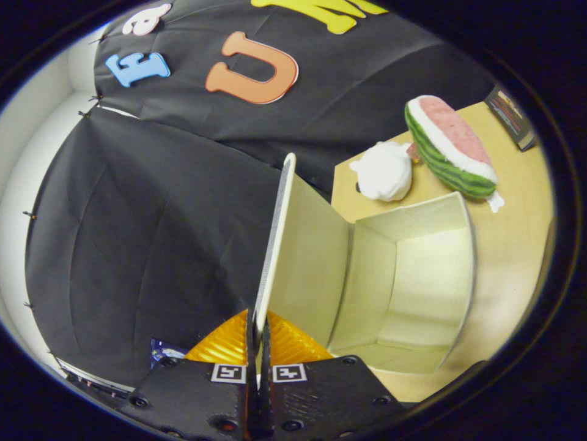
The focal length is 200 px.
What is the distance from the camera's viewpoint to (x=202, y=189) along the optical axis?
77.4 cm

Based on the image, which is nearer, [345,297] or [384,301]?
[345,297]

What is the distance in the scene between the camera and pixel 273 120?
694 mm

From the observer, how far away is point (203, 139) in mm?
790

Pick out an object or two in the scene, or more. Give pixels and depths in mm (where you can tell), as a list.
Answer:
- box [405, 275]: 344 mm
- lid [275, 245]
- dark booklet [509, 116]

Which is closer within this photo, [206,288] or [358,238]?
[358,238]

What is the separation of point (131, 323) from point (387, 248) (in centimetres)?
103.7

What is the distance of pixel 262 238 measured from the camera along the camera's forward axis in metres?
0.901

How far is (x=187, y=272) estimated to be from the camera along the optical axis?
2.347 ft

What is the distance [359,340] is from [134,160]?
104.9cm

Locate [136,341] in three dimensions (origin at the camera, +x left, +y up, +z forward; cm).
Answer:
(71.2, -67.1, 51.8)

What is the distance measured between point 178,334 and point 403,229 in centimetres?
98.3

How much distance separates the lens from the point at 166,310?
641 millimetres

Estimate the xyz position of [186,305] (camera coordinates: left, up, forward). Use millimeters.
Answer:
(451, -429, 692)

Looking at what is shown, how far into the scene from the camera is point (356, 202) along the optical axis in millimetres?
620

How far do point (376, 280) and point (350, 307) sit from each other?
0.291 ft

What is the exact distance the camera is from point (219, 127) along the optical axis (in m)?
0.754

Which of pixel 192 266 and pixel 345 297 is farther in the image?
pixel 192 266
